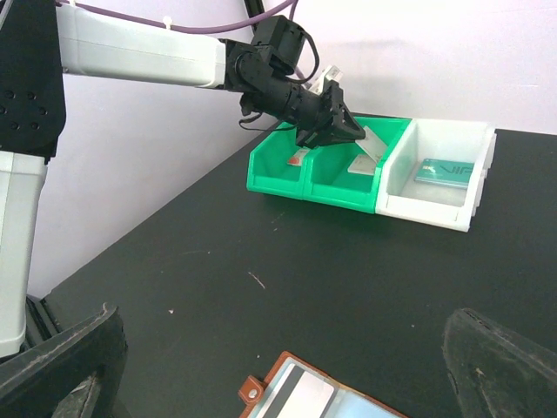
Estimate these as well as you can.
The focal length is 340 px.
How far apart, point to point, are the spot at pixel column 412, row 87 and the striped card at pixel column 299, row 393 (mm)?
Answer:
approx. 592 millimeters
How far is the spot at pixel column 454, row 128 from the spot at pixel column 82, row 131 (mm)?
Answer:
approx. 638 millimeters
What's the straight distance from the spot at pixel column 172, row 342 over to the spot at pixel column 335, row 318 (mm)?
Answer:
approx. 213 millimeters
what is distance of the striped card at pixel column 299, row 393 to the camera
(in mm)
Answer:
approx. 345 millimeters
